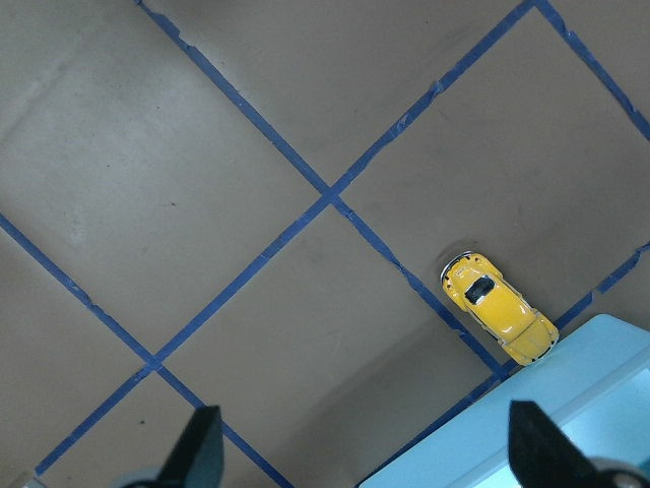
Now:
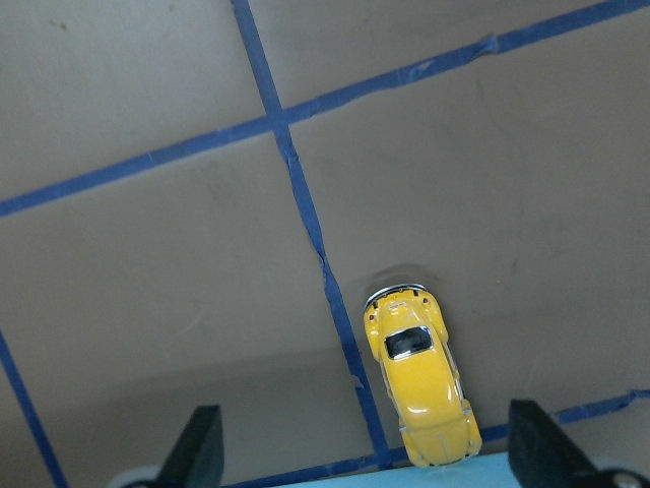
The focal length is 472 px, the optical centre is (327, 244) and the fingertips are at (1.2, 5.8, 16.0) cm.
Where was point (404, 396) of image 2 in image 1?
[494, 324]
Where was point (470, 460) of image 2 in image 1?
[556, 344]
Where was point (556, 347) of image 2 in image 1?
[572, 246]
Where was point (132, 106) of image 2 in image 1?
[237, 231]
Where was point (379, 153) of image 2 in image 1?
[402, 183]
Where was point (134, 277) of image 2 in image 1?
[286, 336]
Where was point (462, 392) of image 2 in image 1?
[529, 304]
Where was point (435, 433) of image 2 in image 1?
[525, 337]
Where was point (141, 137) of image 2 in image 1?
[251, 247]
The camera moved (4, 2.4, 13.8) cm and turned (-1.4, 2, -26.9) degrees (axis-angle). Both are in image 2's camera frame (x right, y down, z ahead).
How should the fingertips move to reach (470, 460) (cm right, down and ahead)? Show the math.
In image 1: (556, 344)
Lens distortion: small
Without the rotation = (556, 344) rotated by (1.4, -2, 26.9) degrees = (470, 418)
Disparity in y = 418 - 460 = -42 px
Pixels from centre = 418 - 244 = 174 px
Depth = (focal length · move down - pixels from centre · move ahead) / disparity = (472 · 2.4 - 174 · 13.8) / (-42) = (1132.8 - 2401.2) / (-42) = -1268.4 / (-42) = 30.2 cm
Right of the camera = (x - centre x) · depth / focal length = (470 - 327) · 30.2 / 472 = 9.1 cm
Down from the camera = (y - centre y) · depth / focal length = (460 - 244) · 30.2 / 472 = 13.8 cm
Offset = (right, down, depth) - fingertips = (9.1, 13.8, 30.2) - (1.2, 5.8, 16.0) = (7.9, 8.0, 14.2) cm
Between the fingers? no
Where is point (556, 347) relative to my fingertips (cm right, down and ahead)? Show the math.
In image 1: (572, 246)
Lens distortion: small
Without the rotation = (572, 246) rotated by (1.4, -2, 26.9) degrees = (527, 340)
Disparity in x = 527 - 556 = -29 px
Pixels from centre = 527 - 327 = 200 px
Depth = (focal length · move right - pixels from centre · move ahead) / disparity = (472 · 4 - 200 · 13.8) / (-29) = (1888 - 2760) / (-29) = -872 / (-29) = 30.1 cm
Right of the camera = (x - centre x) · depth / focal length = (556 - 327) · 30.1 / 472 = 14.6 cm
Down from the camera = (y - centre y) · depth / focal length = (347 - 244) · 30.1 / 472 = 6.6 cm
Offset = (right, down, depth) - fingertips = (14.6, 6.6, 30.1) - (1.2, 5.8, 16.0) = (13.4, 0.8, 14.1) cm
Between the fingers? no
